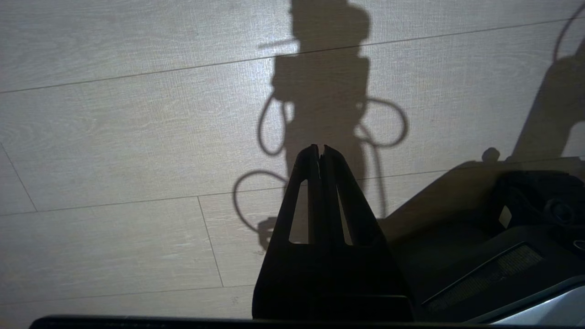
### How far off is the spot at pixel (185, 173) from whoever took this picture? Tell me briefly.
Close to 18.4 in.

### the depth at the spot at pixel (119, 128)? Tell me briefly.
17.5 in or so.

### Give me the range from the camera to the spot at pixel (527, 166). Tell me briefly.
17.8 in, roughly.

